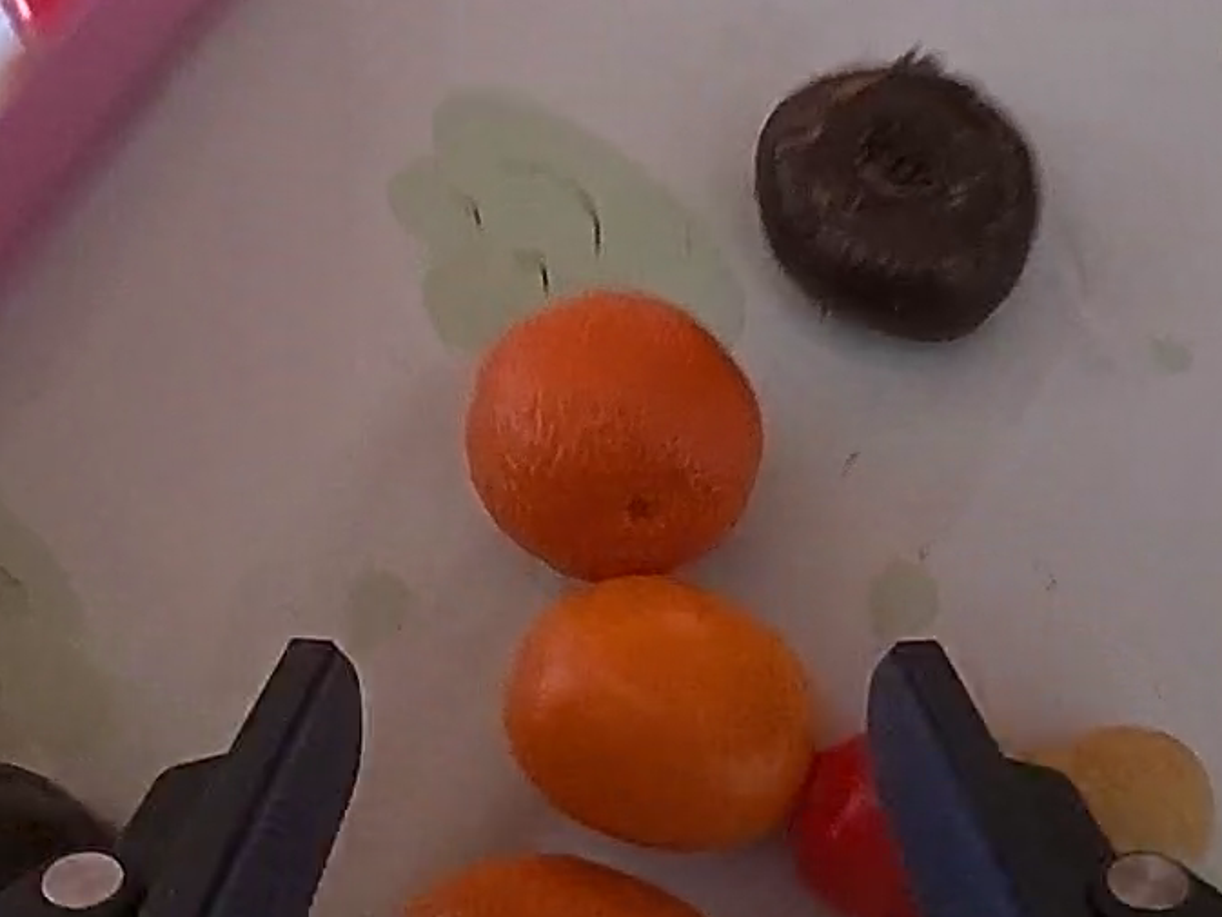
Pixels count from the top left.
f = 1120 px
How wide should I open the fingers to get around the dark brown fruit at (892, 182)?
A: 0.4 inches
B: 1.8 inches
C: 0.2 inches
D: 0.9 inches
Answer: B: 1.8 inches
Which is nearer to the camera, would you say: the dark brown fruit at (892, 182) or the red tomato at (841, 838)?
A: the dark brown fruit
B: the red tomato
Answer: B: the red tomato
